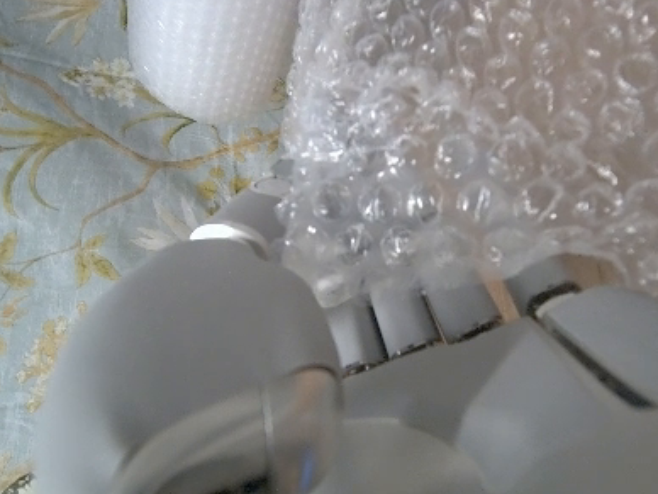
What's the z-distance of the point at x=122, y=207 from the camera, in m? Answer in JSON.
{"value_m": 0.472}
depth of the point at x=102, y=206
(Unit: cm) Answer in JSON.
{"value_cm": 46.5}
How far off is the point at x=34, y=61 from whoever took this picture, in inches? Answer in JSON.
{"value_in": 20.4}
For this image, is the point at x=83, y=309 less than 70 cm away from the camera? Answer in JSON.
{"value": true}
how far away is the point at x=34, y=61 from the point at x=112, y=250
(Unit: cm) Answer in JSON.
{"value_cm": 25.8}
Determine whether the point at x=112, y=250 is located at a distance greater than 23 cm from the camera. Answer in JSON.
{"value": true}
